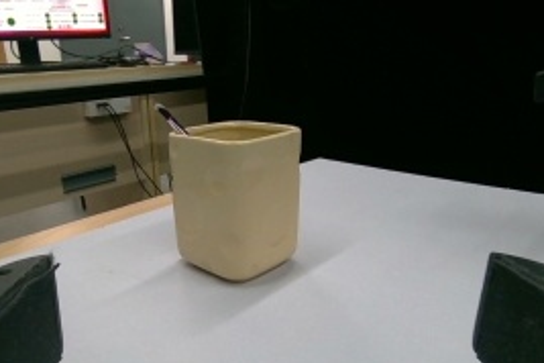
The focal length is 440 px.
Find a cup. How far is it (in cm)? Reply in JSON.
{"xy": [235, 158], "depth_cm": 29.7}
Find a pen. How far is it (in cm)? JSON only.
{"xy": [180, 131], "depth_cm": 33.4}
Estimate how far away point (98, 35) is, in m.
1.708
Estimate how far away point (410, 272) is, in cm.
35.0
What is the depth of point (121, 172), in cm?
164.5
